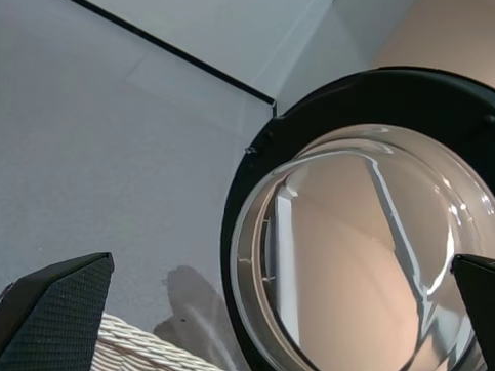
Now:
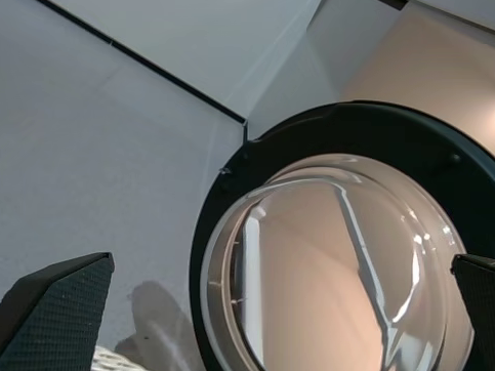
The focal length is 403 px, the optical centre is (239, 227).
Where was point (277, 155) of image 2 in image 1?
[303, 130]
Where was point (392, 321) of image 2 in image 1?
[426, 294]
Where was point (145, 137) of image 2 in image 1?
[173, 124]
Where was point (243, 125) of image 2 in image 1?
[272, 106]
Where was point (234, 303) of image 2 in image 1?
[265, 281]
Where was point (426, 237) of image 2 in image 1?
[462, 207]
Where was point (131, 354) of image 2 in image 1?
[169, 336]
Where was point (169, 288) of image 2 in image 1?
[203, 272]
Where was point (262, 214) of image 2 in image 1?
[294, 194]
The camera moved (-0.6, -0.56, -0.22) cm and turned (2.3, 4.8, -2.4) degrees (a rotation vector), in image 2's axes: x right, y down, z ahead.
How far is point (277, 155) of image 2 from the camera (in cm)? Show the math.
In image 1: (303, 130)
Lens distortion: small
Without the rotation = (303, 130) rotated by (-2.3, -4.8, 2.4) degrees = (272, 150)
Parallax in x = 272 - 277 = -5 px, too small to triangulate
Estimated depth ~ 46.1 cm
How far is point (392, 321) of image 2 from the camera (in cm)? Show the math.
In image 1: (426, 294)
Lens distortion: small
Without the rotation = (426, 294) rotated by (-2.3, -4.8, 2.4) degrees = (384, 315)
Parallax in x = 384 - 392 = -8 px, too small to triangulate
Estimated depth ~ 35.7 cm
